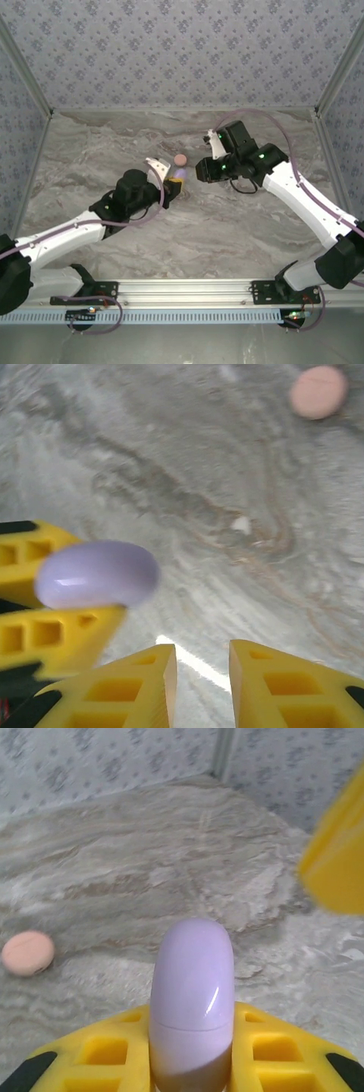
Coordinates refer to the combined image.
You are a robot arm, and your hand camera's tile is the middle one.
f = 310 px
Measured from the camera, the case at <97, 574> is 11 cm away.
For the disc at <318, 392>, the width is 5 cm.
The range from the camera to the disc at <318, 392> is 29 cm.
